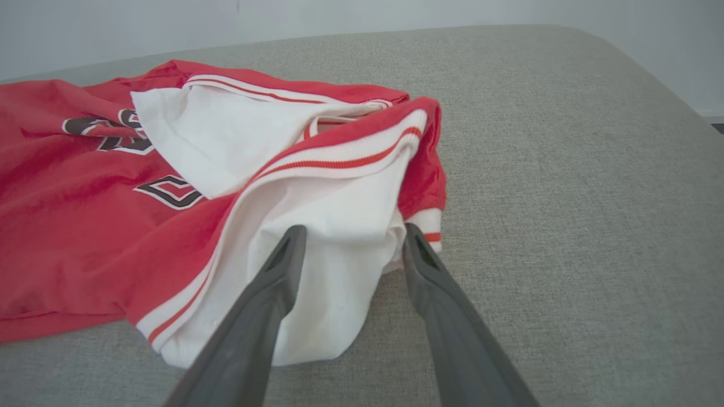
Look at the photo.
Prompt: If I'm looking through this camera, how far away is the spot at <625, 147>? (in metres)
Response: Roughly 0.188 m.

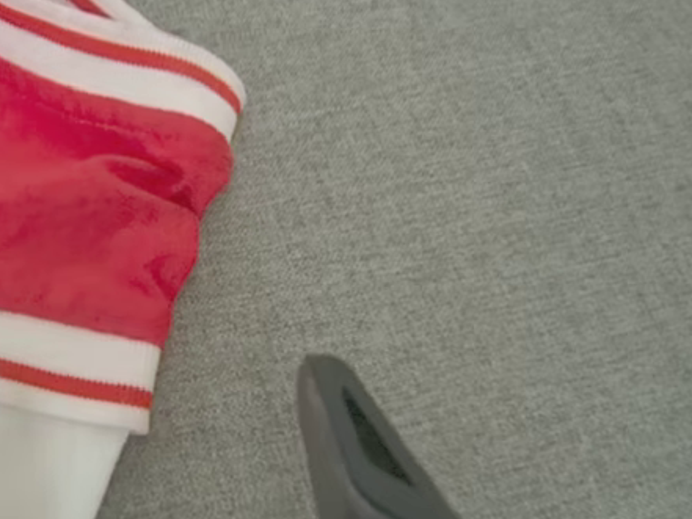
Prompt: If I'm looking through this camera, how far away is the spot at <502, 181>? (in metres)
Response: Roughly 0.186 m.

